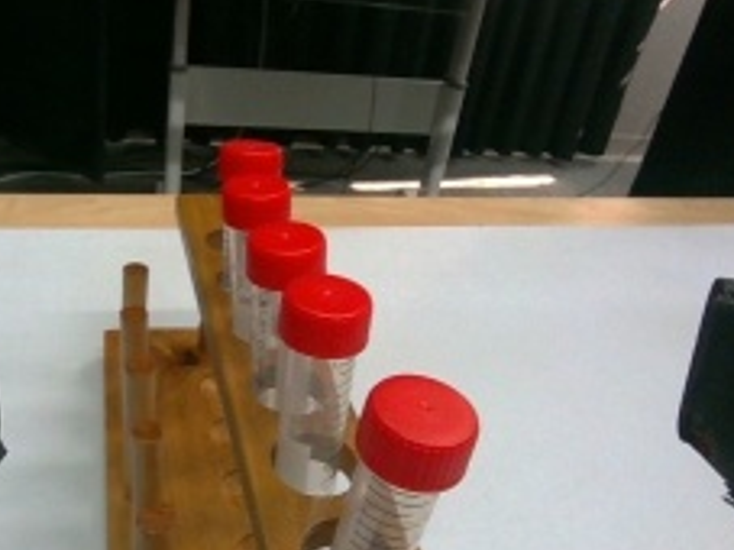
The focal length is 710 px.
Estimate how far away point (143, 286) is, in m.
0.27
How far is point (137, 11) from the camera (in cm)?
205.2
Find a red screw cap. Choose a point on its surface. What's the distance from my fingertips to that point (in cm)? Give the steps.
Where the fingertips would meet: pixel (331, 322), depth ≈ 11.4 cm
Red screw cap: pixel (289, 247), depth ≈ 17.6 cm
Forward = object depth - fingertip depth = 17.6 - 11.4 = 6.2 cm
Right of the fingertips ≈ -0.5 cm
Down from the fingertips ≈ -1.5 cm
Total distance = √(forward² + right² + down²) = √(6.2² + (-0.5)² + (-1.5)²) = 6.4 cm
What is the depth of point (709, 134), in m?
1.44
